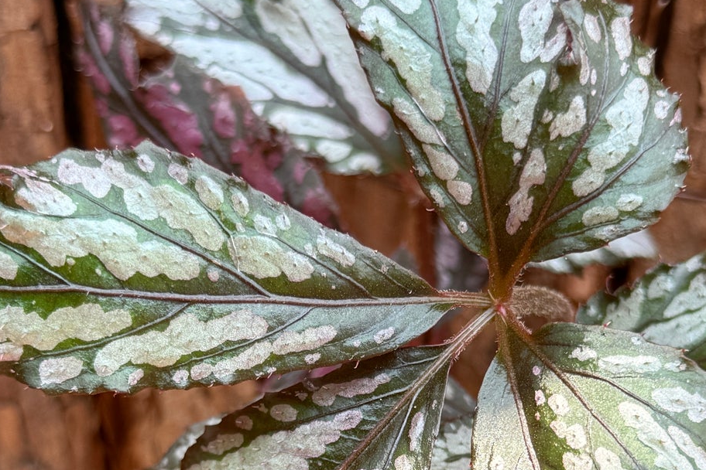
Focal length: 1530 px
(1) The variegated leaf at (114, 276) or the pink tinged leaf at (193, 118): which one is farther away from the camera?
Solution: pink tinged leaf
